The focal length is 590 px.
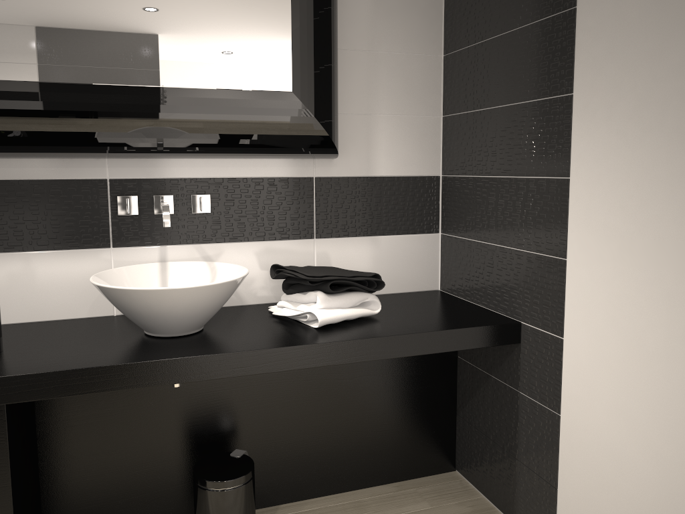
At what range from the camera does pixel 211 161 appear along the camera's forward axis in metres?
2.49

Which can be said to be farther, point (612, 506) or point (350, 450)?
point (350, 450)

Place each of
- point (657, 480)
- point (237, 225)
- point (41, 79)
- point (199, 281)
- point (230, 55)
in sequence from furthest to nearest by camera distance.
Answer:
point (237, 225), point (199, 281), point (230, 55), point (41, 79), point (657, 480)

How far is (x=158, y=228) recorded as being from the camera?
245cm

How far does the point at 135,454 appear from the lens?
2.33m

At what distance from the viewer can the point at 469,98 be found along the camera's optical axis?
2.59m

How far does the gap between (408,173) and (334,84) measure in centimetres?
59

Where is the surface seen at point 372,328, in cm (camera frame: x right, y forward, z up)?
(11, 222, -34)

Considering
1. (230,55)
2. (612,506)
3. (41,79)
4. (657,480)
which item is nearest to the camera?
(657,480)

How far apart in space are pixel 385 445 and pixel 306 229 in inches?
41.1

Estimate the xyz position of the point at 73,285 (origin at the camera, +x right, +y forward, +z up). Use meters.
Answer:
(-1.07, 2.37, -0.19)

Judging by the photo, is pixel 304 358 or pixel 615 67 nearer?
pixel 615 67

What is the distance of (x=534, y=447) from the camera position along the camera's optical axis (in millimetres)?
2254

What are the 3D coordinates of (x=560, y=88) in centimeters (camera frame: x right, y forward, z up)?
(75, 203, 51)

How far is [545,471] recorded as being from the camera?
220cm

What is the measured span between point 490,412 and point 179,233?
1.52 metres

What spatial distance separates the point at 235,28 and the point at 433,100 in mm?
1021

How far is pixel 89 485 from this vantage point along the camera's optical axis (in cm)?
229

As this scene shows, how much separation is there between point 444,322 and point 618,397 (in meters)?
0.67

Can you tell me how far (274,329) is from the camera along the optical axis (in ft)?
7.24

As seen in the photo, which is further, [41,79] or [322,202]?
[322,202]

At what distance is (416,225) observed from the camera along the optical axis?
2836mm

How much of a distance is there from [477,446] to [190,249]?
1.53 metres
